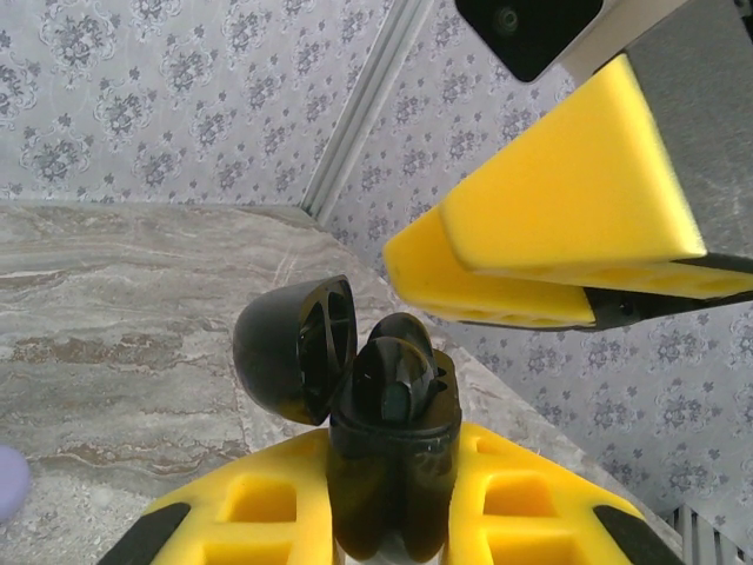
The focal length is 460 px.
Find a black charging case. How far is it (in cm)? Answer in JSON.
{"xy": [394, 465], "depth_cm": 6.3}
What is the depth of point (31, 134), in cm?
46.1
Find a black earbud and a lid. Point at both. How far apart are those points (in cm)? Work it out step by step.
Black earbud: pixel (394, 377), depth ~ 6.7 cm
Lid: pixel (288, 354), depth ~ 6.7 cm
Difference across the image ~ 1.6 cm
Depth difference = 6.7 - 6.7 = 0.0 cm
Distance = sqrt(difference across the image**2 + depth difference**2) = sqrt(1.6**2 + 0.0**2) = 1.6 cm
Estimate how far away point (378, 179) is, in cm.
80.6
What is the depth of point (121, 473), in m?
0.29
